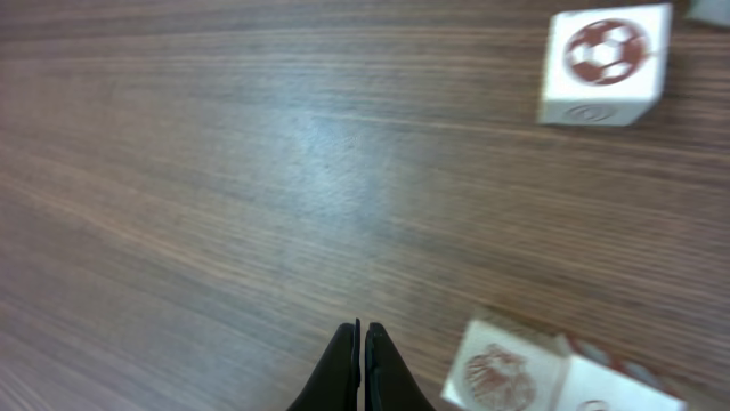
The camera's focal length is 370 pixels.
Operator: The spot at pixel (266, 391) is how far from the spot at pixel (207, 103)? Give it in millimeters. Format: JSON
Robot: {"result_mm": 162}
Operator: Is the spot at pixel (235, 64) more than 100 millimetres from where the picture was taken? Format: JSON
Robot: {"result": true}
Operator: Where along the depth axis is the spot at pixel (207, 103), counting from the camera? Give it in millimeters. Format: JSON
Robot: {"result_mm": 216}
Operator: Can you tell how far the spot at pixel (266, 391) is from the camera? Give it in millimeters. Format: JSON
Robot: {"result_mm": 185}
